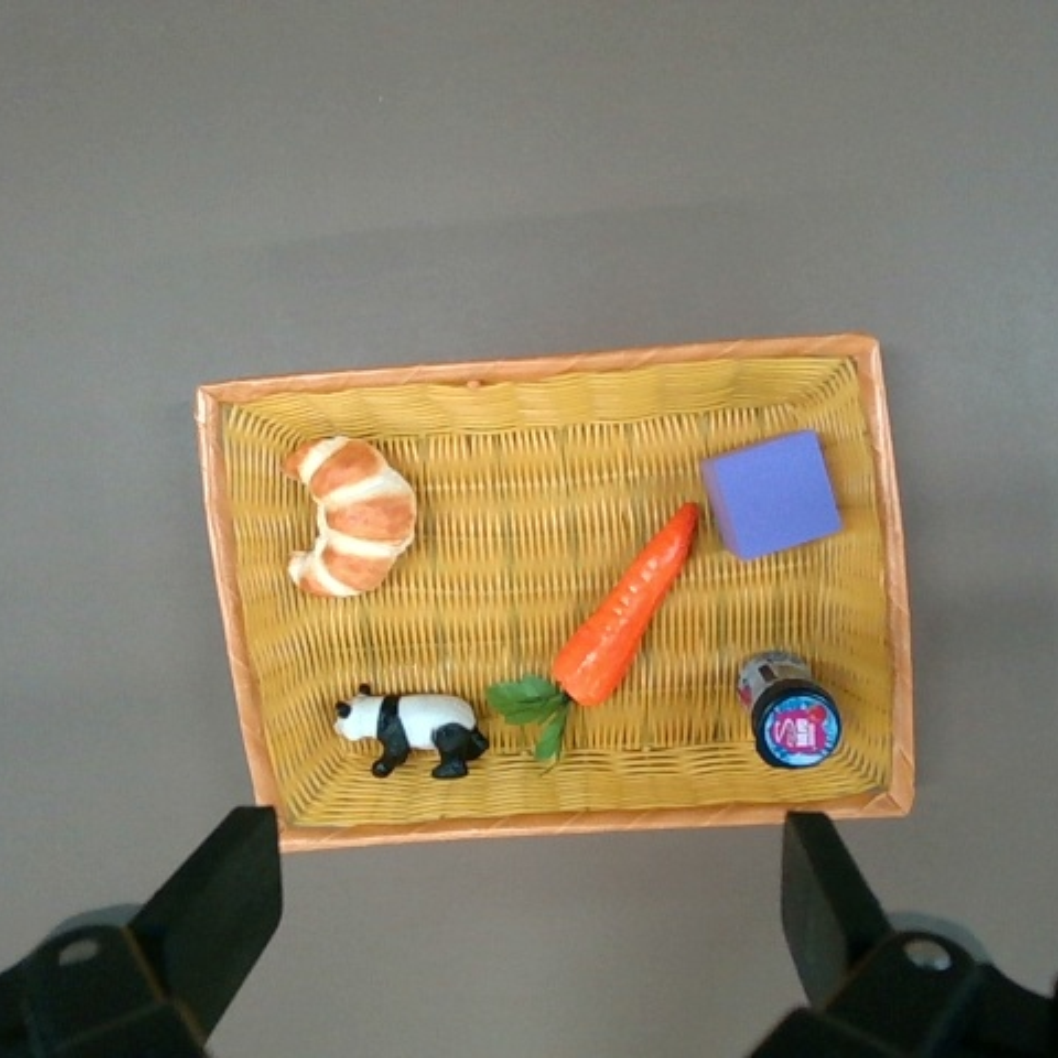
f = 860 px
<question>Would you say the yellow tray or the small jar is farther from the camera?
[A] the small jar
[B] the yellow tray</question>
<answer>B</answer>
